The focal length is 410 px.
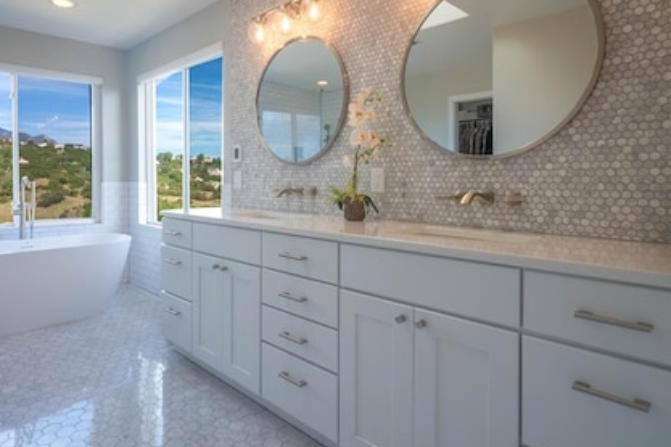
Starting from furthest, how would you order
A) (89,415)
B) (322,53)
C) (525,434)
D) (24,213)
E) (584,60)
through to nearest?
(24,213) → (322,53) → (89,415) → (584,60) → (525,434)

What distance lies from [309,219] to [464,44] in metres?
1.14

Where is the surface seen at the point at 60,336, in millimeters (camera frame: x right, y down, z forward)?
(-2054, 840, 2862)

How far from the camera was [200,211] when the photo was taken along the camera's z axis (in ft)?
8.84

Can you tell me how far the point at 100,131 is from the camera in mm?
4100

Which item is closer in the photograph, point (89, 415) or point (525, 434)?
point (525, 434)

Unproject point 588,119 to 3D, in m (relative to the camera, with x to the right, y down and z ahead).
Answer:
(0.90, -0.39, 1.60)

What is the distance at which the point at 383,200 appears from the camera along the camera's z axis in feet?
7.19

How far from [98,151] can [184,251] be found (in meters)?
2.58

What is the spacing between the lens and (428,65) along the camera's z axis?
1955 mm

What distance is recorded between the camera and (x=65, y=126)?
12.8 feet

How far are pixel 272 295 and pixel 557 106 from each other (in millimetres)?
1414

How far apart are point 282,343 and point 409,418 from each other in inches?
25.7

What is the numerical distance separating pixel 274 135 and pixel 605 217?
1871 millimetres

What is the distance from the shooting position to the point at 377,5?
211cm

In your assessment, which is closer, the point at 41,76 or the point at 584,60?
the point at 584,60

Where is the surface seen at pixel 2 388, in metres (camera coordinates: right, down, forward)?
(-1.88, 0.93, 2.15)

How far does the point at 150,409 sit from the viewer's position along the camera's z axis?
208cm

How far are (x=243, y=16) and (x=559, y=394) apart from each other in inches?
113

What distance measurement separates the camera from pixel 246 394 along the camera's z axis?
2259mm

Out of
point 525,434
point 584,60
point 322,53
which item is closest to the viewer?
point 525,434

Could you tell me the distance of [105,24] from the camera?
344 centimetres

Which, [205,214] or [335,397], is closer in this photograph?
[335,397]
